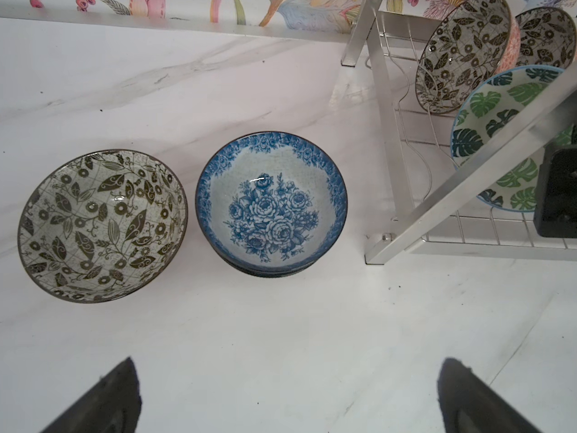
Is the black-and-white floral bowl located at (102, 224) positioned to the left or right of the gripper in this frame?
For the black-and-white floral bowl located at (102, 224), it's left.
Estimate the left/right move needed to align the gripper with the blue-and-white bowl located at (271, 202).
0.018 meters left.
Would moving the gripper 0.11 meters in its pointing direction leave it still before the black-and-white floral bowl located at (102, 224)?
Yes
